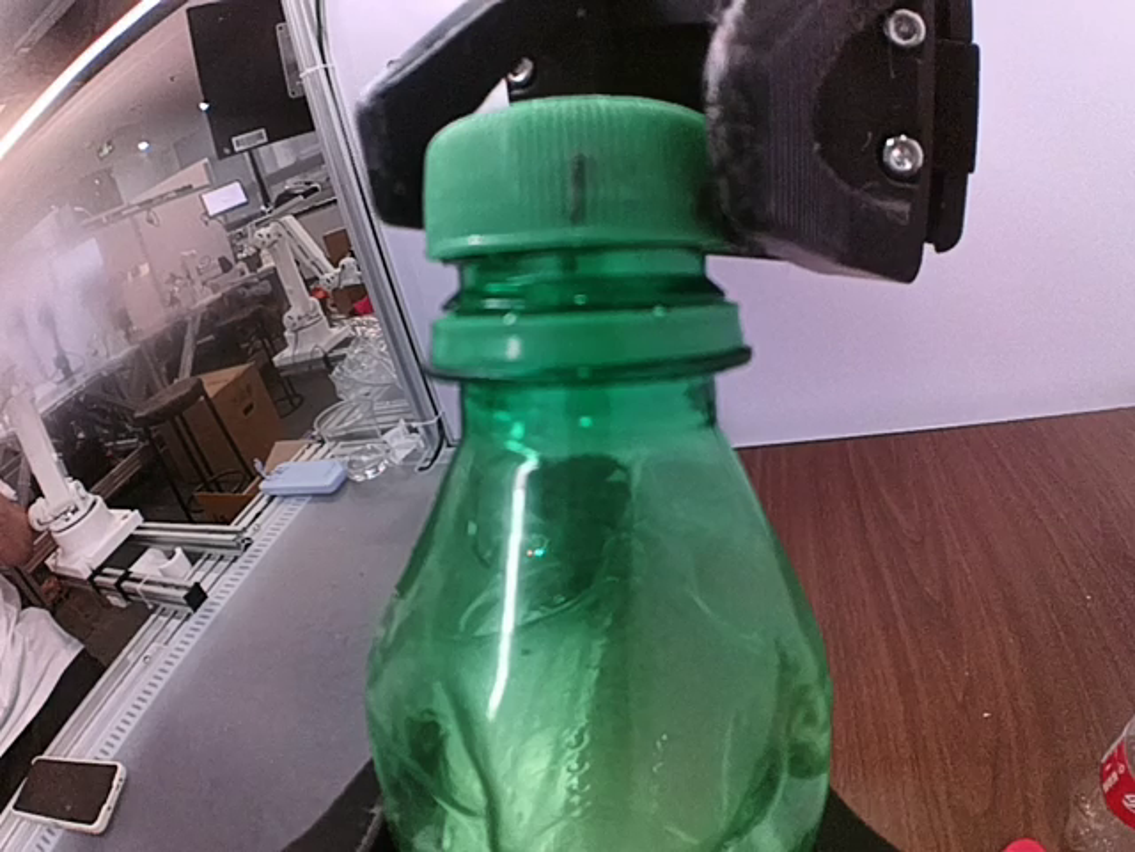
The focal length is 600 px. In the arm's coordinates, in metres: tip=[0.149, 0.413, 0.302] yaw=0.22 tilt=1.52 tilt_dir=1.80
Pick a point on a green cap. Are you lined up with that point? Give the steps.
Green cap: pixel (561, 173)
Where the gripper would land if lowered straight down: (585, 745)
Gap right in the picture ~ 0.015 m, after correcting for the viewing angle (in raw pixels, the point is left of the landing spot)
Gap up in the picture ~ -0.009 m, after correcting for the viewing angle (in raw pixels, the point is above the landing spot)
Picture right, in the arm's axes = (cos(yaw), sin(yaw)) = (cos(0.22), sin(0.22)) = (0.976, 0.218)
Picture up, in the arm's axes = (-sin(yaw), cos(yaw)) = (-0.218, 0.976)
Move = gap right * picture right + gap up * picture up = 0.015 * (0.976, 0.218) + (-0.009) * (-0.218, 0.976) = (0.017, -0.006) m
Target = tip + move = (0.149, 0.413) + (0.017, -0.006) = (0.166, 0.407) m
Distance to move = sqrt(0.017**2 + (-0.006)**2) = 0.018 m
Lined up (within 0.02 m)? 0.018 < 0.02, so yes
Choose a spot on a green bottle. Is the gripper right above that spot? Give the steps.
Green bottle: pixel (600, 670)
Where the gripper would land if lowered straight down: (585, 745)
Gap right in the picture ~ 0.011 m
Gap up in the picture ~ -0.024 m, after correcting for the viewing angle (in raw pixels, the point is above the landing spot)
Picture right, in the arm's axes = (cos(yaw), sin(yaw)) = (cos(0.22), sin(0.22)) = (0.976, 0.218)
Picture up, in the arm's axes = (-sin(yaw), cos(yaw)) = (-0.218, 0.976)
Move = gap right * picture right + gap up * picture up = 0.011 * (0.976, 0.218) + (-0.024) * (-0.218, 0.976) = (0.016, -0.021) m
Target = tip + move = (0.149, 0.413) + (0.016, -0.021) = (0.165, 0.392) m
Distance to move = sqrt(0.016**2 + (-0.021)**2) = 0.026 m
Lined up (within 0.02 m)? 0.026 >= 0.02, so no
